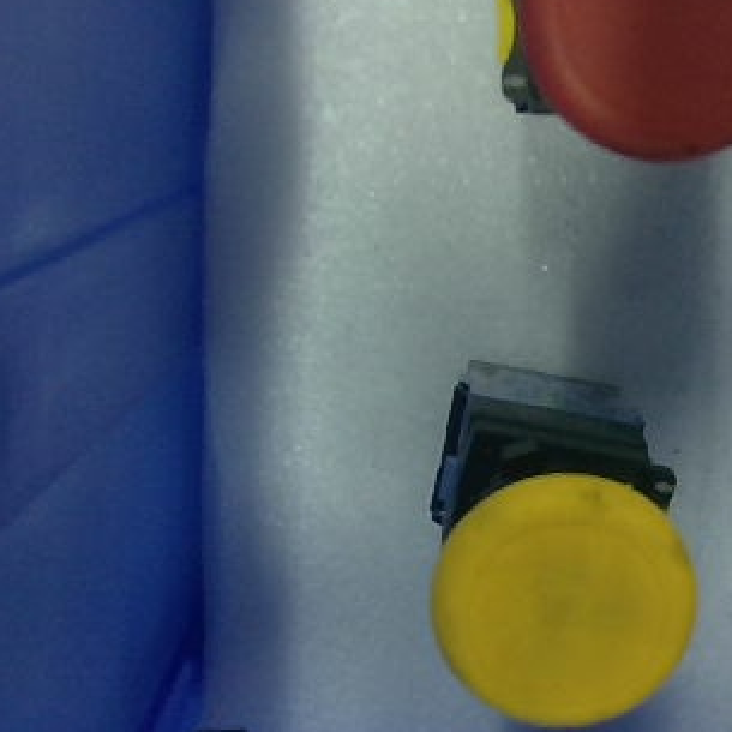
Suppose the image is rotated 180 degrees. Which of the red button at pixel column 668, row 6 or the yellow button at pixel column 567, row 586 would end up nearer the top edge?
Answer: The yellow button.
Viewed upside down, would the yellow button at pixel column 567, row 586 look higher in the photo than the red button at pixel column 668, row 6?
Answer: Yes.
